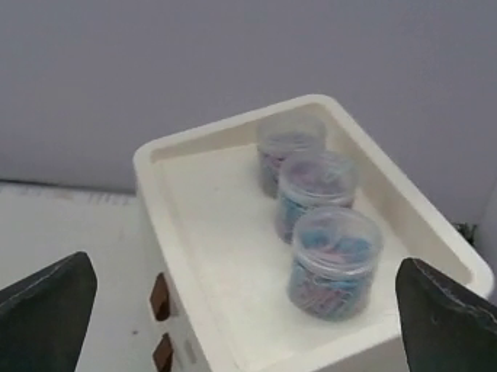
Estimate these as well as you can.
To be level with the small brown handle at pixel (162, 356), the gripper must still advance 12.8 centimetres.
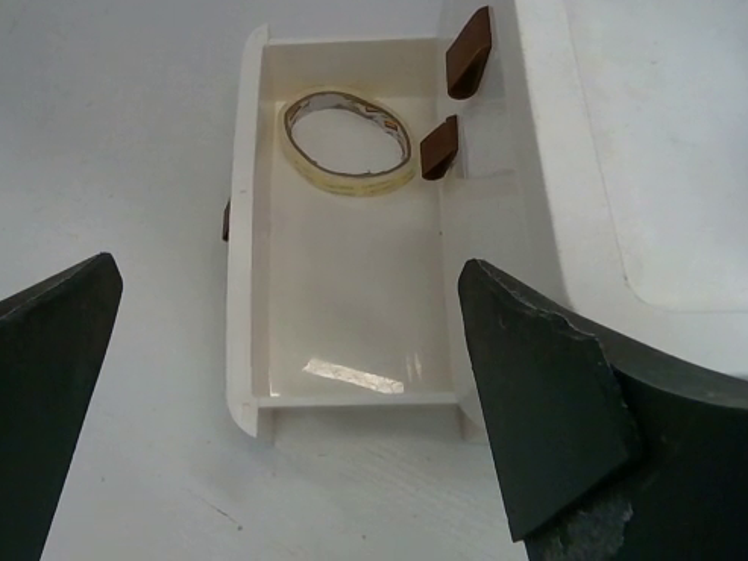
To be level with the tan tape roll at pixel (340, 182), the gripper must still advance 20.5 centimetres.
